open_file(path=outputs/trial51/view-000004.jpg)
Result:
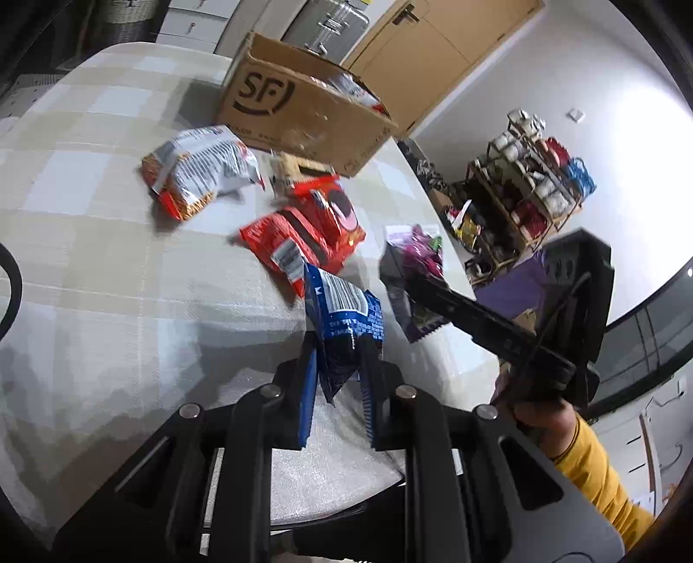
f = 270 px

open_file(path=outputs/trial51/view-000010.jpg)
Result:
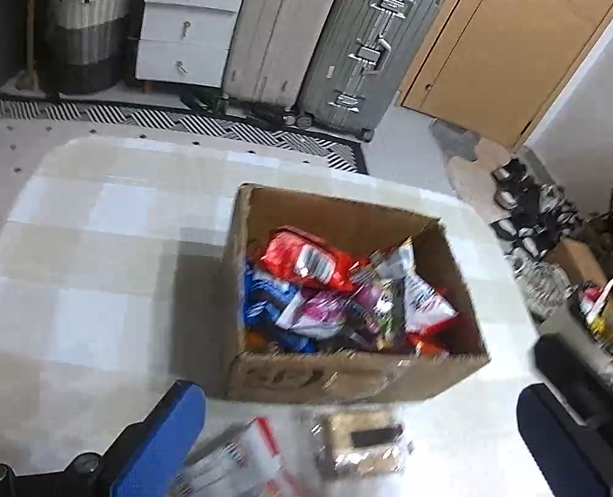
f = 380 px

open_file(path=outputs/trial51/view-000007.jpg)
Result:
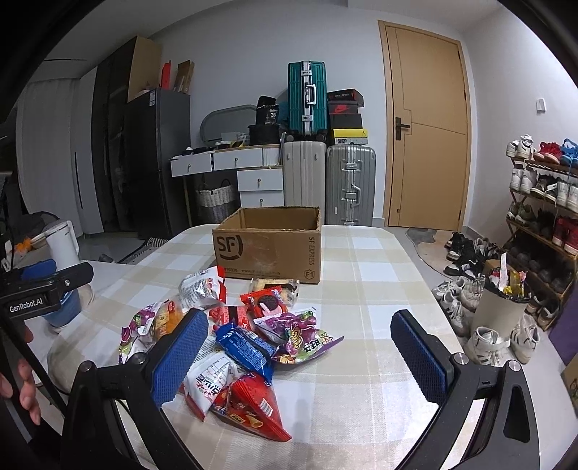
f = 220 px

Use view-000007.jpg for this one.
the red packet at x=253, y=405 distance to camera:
15.0 cm
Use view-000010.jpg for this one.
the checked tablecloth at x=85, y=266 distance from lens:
35.4 cm
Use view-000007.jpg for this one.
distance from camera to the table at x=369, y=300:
36.3 cm
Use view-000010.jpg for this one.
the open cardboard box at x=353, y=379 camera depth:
28.2 cm
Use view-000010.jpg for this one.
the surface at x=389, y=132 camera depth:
188.4 cm
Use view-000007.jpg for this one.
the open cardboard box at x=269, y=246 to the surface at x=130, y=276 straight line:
36.4 cm
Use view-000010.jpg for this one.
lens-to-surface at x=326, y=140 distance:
162.8 cm
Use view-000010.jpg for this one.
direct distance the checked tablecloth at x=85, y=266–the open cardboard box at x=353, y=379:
29.8 cm
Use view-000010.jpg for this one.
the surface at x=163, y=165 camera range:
47.8 cm
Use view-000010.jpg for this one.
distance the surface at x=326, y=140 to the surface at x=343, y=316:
142.5 cm
